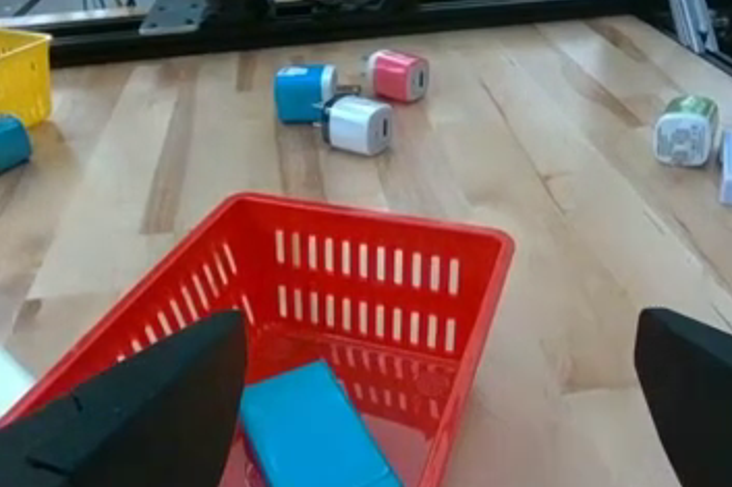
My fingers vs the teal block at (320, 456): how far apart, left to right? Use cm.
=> 3.0 cm to the left
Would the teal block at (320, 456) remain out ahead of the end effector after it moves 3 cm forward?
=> yes
